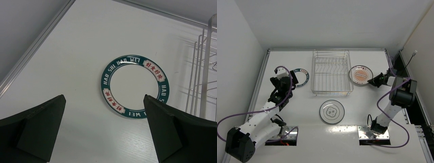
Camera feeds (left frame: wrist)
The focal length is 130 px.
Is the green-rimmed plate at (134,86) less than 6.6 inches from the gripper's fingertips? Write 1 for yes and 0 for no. 0
